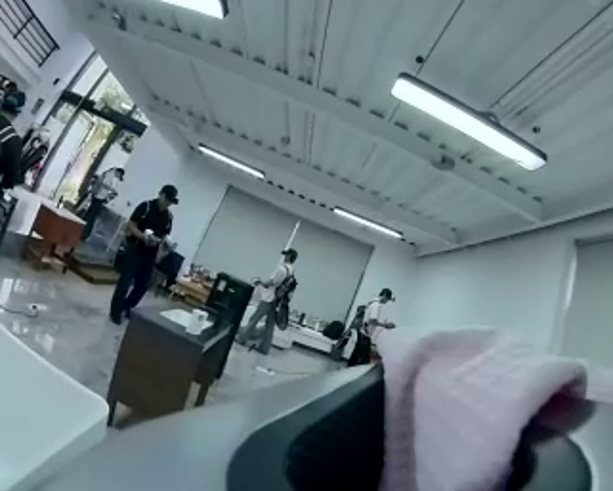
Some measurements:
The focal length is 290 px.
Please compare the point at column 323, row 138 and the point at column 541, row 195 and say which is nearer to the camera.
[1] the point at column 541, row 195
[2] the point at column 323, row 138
[1] the point at column 541, row 195
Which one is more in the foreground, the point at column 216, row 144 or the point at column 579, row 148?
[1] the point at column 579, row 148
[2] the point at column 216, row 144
[1] the point at column 579, row 148
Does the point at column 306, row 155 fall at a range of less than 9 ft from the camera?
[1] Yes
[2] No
[2] No
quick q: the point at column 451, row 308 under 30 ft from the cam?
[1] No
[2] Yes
[2] Yes
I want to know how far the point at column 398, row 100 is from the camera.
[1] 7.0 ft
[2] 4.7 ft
[1] 7.0 ft
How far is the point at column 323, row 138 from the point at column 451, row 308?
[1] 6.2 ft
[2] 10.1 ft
[2] 10.1 ft
